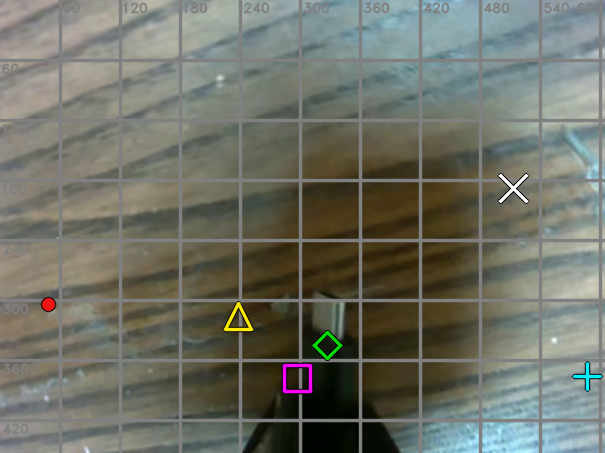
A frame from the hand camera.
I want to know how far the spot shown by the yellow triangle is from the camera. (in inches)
3.8 inches.
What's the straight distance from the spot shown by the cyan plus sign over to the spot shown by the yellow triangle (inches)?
2.7 inches.
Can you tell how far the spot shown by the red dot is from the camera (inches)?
4.0 inches.
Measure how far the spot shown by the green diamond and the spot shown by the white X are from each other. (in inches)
1.7 inches.
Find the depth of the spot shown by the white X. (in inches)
3.4 inches.
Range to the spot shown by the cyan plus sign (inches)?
3.5 inches.
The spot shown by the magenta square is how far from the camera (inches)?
3.8 inches.
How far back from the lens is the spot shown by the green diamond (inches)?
3.6 inches.
